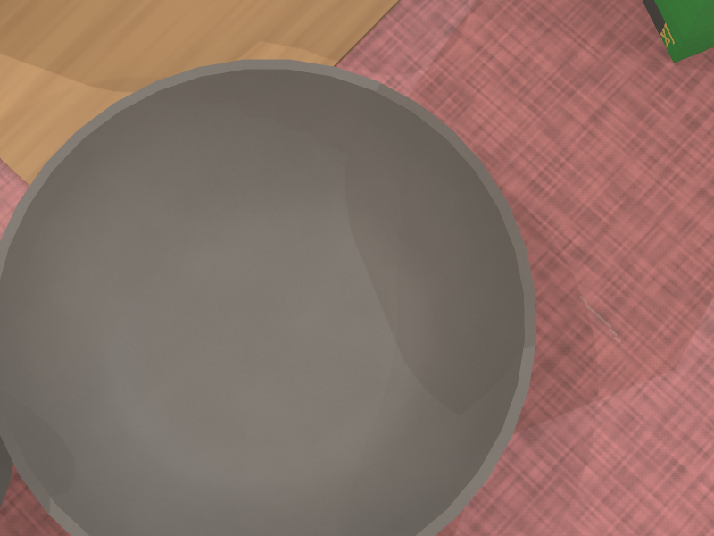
Prompt: the point at <103, 412> further than 200 millimetres from cam
1) Yes
2) No
Response: 1)

Prompt: What depth would a depth sensor at the camera report for the point at <190, 489>?
1) 205 millimetres
2) 569 millimetres
3) 342 millimetres
4) 123 millimetres
Response: 3)

Prompt: Estimate the distance between the camera and the point at <489, 456>.
1) 315 millimetres
2) 143 millimetres
3) 96 millimetres
4) 212 millimetres
Response: 1)

Prompt: Give me the range from the camera to the bowl at pixel <262, 313>.
1) 200 millimetres
2) 639 millimetres
3) 358 millimetres
4) 112 millimetres
Response: 3)

Prompt: Give me the range from the camera to the point at <680, 145>.
1) 1229 millimetres
2) 676 millimetres
3) 372 millimetres
Response: 3)

